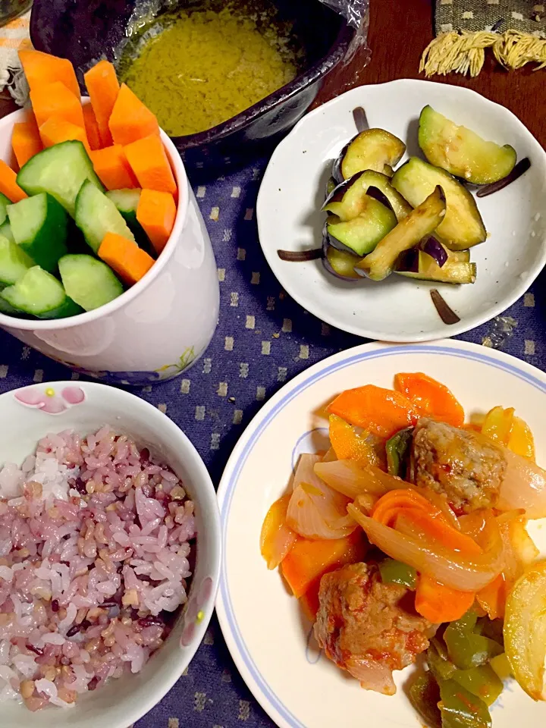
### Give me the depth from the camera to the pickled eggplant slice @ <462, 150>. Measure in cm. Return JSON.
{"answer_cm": 38.3}

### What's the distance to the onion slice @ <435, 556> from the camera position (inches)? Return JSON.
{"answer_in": 12.4}

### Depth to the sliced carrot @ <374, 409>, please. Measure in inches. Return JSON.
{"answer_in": 14.0}

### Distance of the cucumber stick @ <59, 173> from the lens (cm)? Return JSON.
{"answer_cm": 29.0}

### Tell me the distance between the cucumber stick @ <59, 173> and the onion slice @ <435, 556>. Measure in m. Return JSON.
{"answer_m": 0.183}

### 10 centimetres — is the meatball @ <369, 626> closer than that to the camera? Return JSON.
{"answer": false}

